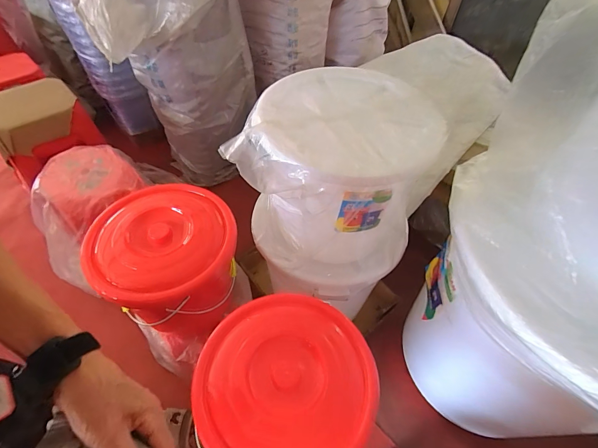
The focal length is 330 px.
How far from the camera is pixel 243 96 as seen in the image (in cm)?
145.4

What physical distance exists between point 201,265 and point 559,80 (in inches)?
30.73

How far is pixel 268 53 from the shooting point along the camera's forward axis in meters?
1.532

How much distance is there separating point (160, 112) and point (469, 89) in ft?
4.490

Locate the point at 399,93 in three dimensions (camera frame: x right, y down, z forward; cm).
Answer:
(23.7, -30.7, 78.2)

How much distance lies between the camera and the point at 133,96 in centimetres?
164.7

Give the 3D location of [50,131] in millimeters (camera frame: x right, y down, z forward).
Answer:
(-935, -346, 1249)

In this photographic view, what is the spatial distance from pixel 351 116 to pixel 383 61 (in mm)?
1093

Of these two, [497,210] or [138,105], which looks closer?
[497,210]

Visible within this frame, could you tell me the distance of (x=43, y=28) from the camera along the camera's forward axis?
1.654 meters

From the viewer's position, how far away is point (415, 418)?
3.573 feet

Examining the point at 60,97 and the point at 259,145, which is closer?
the point at 259,145

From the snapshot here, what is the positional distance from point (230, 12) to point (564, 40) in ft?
3.614

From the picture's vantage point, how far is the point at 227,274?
0.927 m

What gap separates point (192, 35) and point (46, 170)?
2.302 feet

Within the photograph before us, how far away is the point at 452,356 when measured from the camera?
89.5 centimetres

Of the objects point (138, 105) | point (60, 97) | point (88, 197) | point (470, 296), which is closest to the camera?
point (470, 296)

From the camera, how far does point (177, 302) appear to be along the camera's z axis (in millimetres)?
726

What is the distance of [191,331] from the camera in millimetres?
970

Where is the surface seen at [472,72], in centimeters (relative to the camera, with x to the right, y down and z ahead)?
(77.9, -68.2, 149.3)

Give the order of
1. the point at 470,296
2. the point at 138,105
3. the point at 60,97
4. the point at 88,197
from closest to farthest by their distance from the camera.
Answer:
the point at 470,296, the point at 88,197, the point at 60,97, the point at 138,105

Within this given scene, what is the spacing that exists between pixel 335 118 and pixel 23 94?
1.296 m
